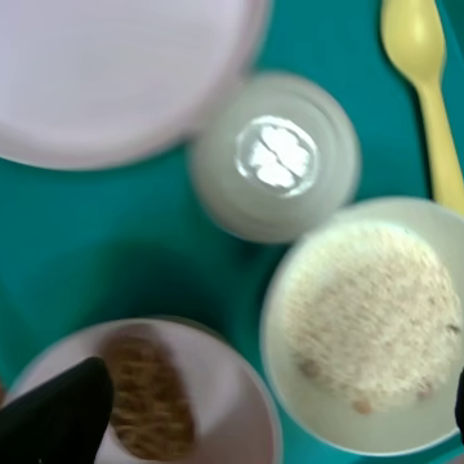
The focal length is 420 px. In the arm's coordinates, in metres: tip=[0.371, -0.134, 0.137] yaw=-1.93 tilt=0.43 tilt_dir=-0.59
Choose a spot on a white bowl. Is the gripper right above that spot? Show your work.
White bowl: at (401, 431)
Spot straight below the gripper: (263, 301)
Error right in the picture: about 0.070 m
Error up in the picture: about -0.071 m
Picture right, in the arm's axes = (cos(yaw), sin(yaw)) = (cos(-1.93), sin(-1.93)) = (-0.352, -0.936)
Picture up, in the arm's axes = (-sin(yaw), cos(yaw)) = (0.936, -0.352)
Move = error right * picture right + error up * picture up = 0.070 * (-0.352, -0.936) + (-0.071) * (0.936, -0.352) = (-0.091, -0.041) m
Goal = tip + move = (0.371, -0.134) + (-0.091, -0.041) = (0.280, -0.175) m
Length of the move = sqrt((-0.091)^2 + (-0.041)^2) = 0.100 m
Lined up (within 0.02 m)? 0.100 >= 0.02, so no
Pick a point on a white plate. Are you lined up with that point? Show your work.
White plate: at (68, 83)
Spot straight below the gripper: (263, 301)
Error right in the picture: about -0.096 m
Error up in the picture: about 0.103 m
Picture right, in the arm's axes = (cos(yaw), sin(yaw)) = (cos(-1.93), sin(-1.93)) = (-0.352, -0.936)
Picture up, in the arm's axes = (-sin(yaw), cos(yaw)) = (0.936, -0.352)
Move = error right * picture right + error up * picture up = -0.096 * (-0.352, -0.936) + 0.103 * (0.936, -0.352) = (0.130, 0.054) m
Goal = tip + move = (0.371, -0.134) + (0.130, 0.054) = (0.501, -0.080) m
Length of the move = sqrt(0.130^2 + 0.054^2) = 0.141 m
Lined up (within 0.02 m)? 0.141 >= 0.02, so no
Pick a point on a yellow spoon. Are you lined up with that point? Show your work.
Yellow spoon: at (411, 26)
Spot straight below the gripper: (263, 301)
Error right in the picture: about 0.075 m
Error up in the picture: about 0.135 m
Picture right, in the arm's axes = (cos(yaw), sin(yaw)) = (cos(-1.93), sin(-1.93)) = (-0.352, -0.936)
Picture up, in the arm's axes = (-sin(yaw), cos(yaw)) = (0.936, -0.352)
Move = error right * picture right + error up * picture up = 0.075 * (-0.352, -0.936) + 0.135 * (0.936, -0.352) = (0.100, -0.118) m
Goal = tip + move = (0.371, -0.134) + (0.100, -0.118) = (0.471, -0.252) m
Length of the move = sqrt(0.100^2 + (-0.118)^2) = 0.155 m
Lined up (within 0.02 m)? 0.155 >= 0.02, so no
